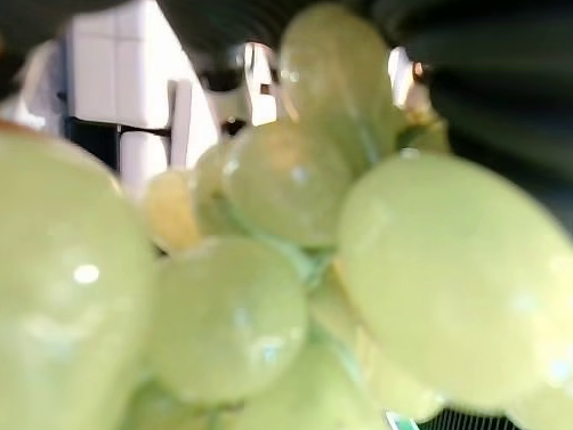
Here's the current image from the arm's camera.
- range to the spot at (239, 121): 116 millimetres
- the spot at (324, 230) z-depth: 64 millimetres
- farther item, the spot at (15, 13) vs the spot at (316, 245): The spot at (15, 13)
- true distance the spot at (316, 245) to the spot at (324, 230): 3 millimetres
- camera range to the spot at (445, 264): 41 millimetres
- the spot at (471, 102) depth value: 60 millimetres
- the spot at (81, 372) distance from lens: 38 millimetres
